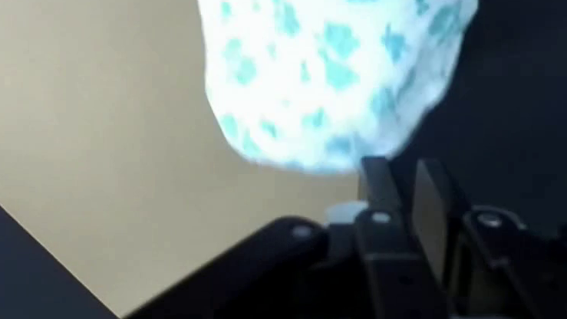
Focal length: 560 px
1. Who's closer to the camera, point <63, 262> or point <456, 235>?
point <456, 235>
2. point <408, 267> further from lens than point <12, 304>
no
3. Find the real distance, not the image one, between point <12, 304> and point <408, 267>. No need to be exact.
roughly 59 cm
